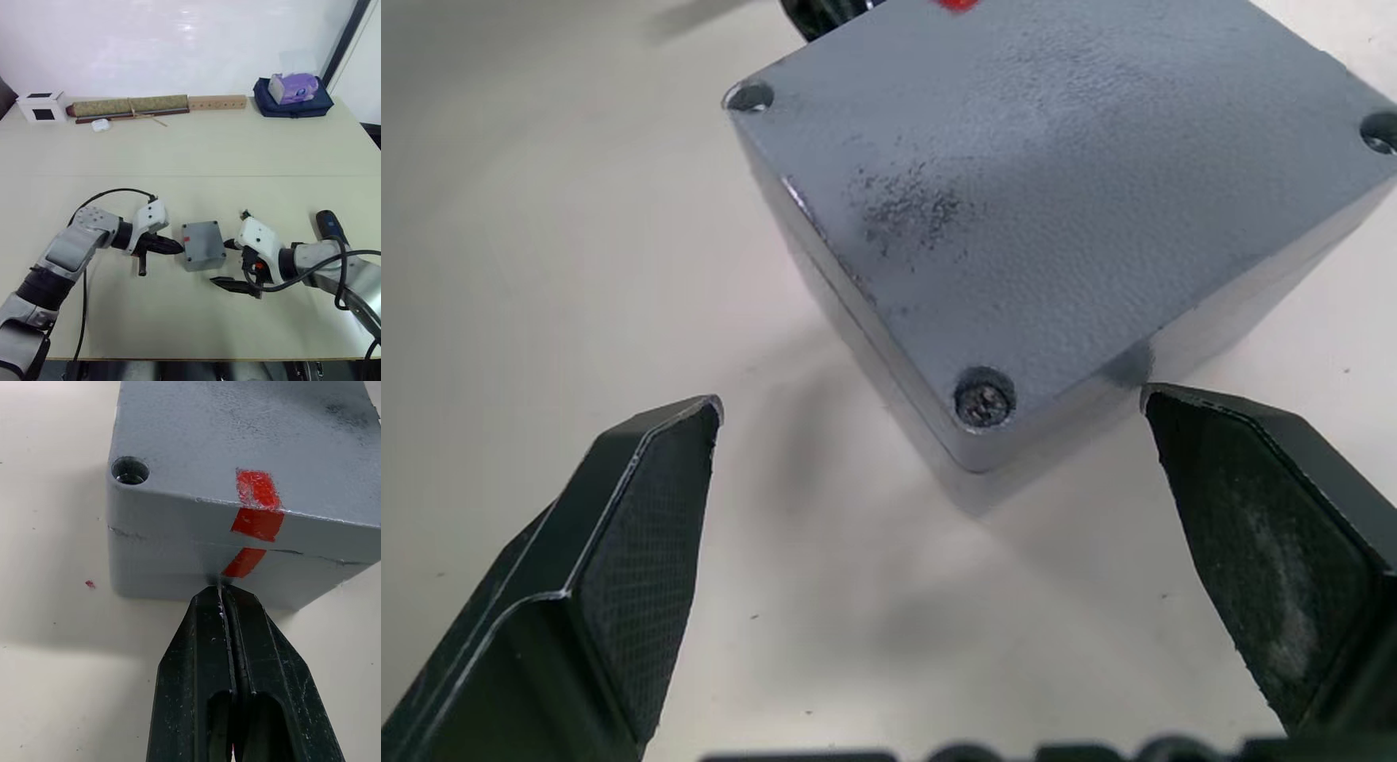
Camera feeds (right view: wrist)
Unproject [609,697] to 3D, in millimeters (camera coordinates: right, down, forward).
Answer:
(-29, 32, 62)

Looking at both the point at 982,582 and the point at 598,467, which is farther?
the point at 982,582

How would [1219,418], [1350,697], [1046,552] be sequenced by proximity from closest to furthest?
[1350,697], [1219,418], [1046,552]

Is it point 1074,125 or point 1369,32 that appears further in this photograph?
point 1369,32

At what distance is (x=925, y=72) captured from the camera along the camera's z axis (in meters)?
0.107

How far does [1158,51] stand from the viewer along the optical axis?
10.2 centimetres

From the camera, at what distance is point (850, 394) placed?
151 millimetres

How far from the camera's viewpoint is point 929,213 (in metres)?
0.096

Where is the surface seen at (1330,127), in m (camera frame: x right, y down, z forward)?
(0.066, -0.038, 0.093)

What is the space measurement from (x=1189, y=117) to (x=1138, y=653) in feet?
0.307

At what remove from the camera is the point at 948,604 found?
0.424 feet

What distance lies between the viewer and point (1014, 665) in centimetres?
12.2

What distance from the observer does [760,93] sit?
0.360ft

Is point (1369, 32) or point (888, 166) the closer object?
point (888, 166)

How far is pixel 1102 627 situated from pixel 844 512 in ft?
0.190

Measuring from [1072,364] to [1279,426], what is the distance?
26mm

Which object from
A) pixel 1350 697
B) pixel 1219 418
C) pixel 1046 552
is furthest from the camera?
pixel 1046 552

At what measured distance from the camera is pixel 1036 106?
0.101 meters

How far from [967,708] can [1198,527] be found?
0.201 ft

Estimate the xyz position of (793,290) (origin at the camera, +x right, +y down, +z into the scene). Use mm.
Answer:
(-26, -23, 165)

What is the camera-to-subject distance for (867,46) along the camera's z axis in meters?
0.111

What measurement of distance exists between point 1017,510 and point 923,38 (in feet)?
0.308
